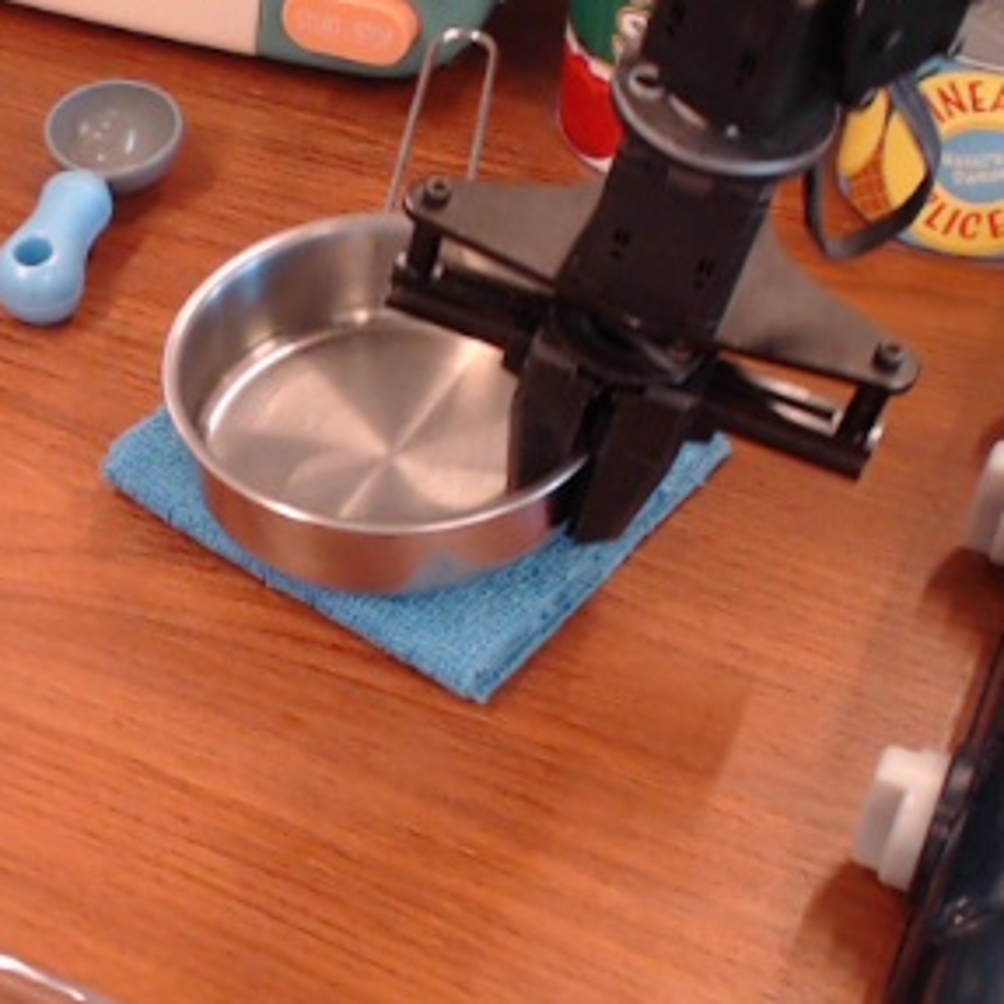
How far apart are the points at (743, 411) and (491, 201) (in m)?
0.065
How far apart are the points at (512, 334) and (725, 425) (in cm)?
4.7
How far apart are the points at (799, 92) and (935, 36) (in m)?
0.027
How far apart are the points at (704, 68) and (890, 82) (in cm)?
3.2
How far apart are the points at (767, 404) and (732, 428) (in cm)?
1.0
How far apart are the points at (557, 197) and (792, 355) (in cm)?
5.7
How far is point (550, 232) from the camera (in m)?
0.419
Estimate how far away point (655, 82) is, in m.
0.377
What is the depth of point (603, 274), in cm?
40.6
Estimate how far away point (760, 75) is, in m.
0.358
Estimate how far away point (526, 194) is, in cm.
42.5
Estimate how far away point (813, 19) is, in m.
0.347
